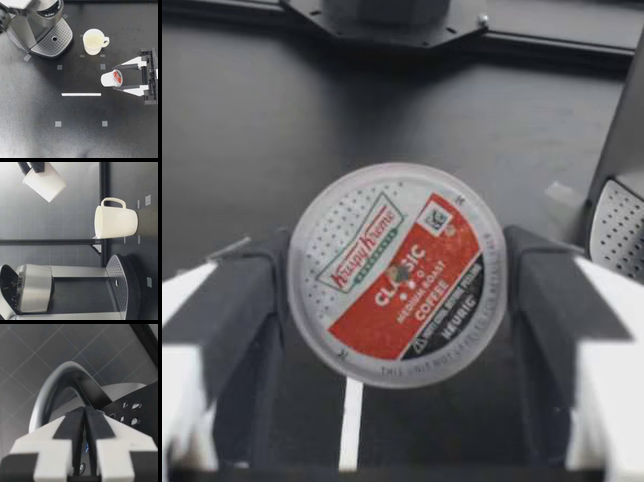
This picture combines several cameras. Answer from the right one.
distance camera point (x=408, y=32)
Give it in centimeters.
64 cm.
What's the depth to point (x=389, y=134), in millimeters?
The depth is 566 mm.
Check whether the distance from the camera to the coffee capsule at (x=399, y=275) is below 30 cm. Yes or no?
Yes.
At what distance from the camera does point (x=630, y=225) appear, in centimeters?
Close to 47 cm.
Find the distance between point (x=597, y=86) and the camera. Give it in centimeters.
Point (x=597, y=86) sits about 66 cm away.
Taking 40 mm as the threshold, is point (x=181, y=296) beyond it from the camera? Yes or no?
Yes.
